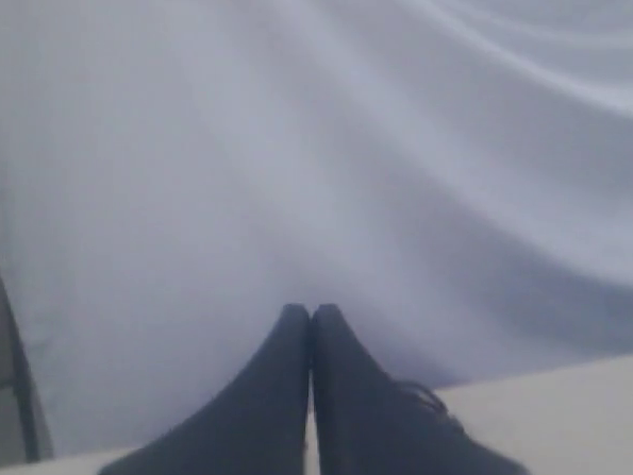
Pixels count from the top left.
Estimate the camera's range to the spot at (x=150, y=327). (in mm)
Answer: 778 mm.
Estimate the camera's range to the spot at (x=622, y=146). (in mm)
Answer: 826 mm.
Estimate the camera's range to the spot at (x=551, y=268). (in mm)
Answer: 884 mm.
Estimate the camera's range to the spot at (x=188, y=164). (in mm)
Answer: 734 mm.
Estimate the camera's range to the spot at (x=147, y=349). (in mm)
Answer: 785 mm.
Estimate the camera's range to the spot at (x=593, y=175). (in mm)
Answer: 851 mm.
